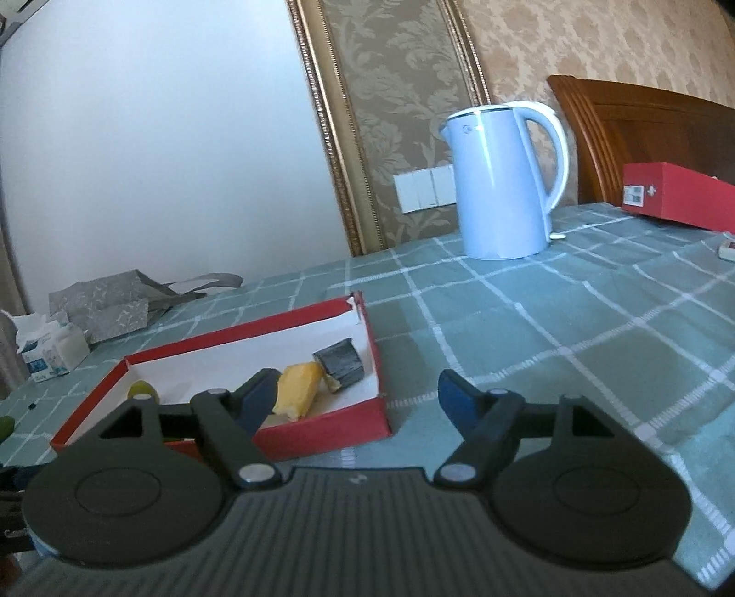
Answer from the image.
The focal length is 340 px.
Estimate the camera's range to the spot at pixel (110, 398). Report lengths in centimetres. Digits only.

30.9

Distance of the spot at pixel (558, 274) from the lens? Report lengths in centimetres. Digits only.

37.1

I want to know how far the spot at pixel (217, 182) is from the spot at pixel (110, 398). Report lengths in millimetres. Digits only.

631

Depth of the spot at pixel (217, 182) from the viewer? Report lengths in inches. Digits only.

31.0

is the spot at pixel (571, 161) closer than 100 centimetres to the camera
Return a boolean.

true

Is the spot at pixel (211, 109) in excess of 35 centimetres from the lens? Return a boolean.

true

